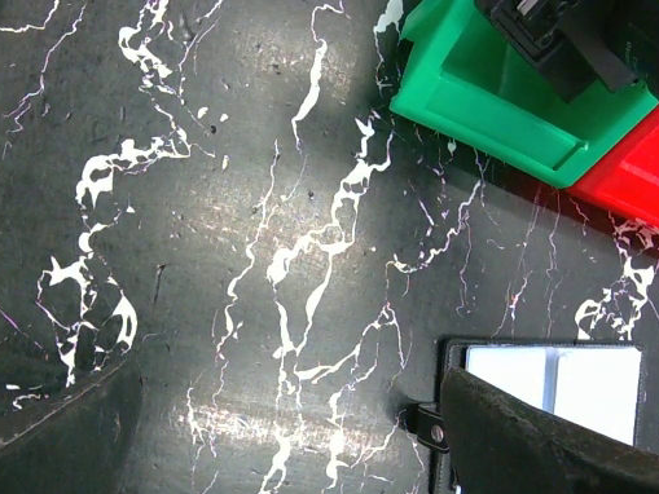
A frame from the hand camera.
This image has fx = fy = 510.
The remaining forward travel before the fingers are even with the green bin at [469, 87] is 0.173 metres.
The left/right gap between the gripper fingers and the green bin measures 0.089 metres right.
